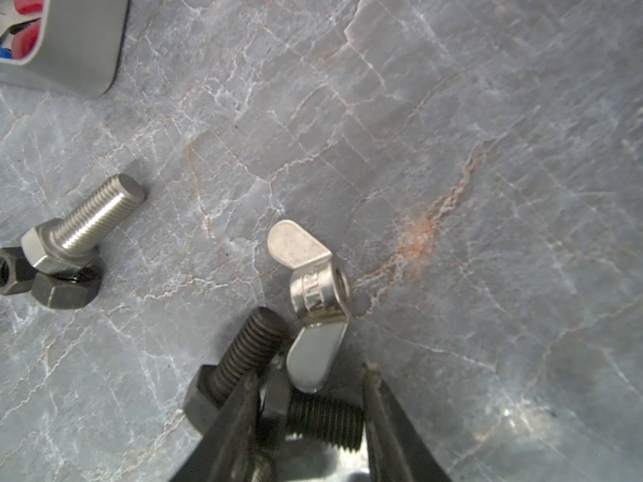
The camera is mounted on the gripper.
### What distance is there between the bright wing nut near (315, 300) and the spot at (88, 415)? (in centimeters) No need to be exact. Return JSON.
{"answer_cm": 14}

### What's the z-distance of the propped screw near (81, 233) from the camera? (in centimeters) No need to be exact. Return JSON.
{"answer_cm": 11}

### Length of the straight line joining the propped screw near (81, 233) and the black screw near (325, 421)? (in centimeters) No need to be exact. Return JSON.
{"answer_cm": 12}

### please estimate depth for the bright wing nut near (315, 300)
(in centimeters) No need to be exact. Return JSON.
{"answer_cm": 9}

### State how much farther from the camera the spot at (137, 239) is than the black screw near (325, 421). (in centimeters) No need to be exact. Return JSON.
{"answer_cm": 3}

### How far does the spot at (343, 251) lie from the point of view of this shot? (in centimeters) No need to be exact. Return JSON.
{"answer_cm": 10}

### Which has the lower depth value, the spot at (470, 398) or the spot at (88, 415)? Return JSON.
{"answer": "spot at (470, 398)"}

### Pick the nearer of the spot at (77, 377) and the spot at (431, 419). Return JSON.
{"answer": "spot at (431, 419)"}

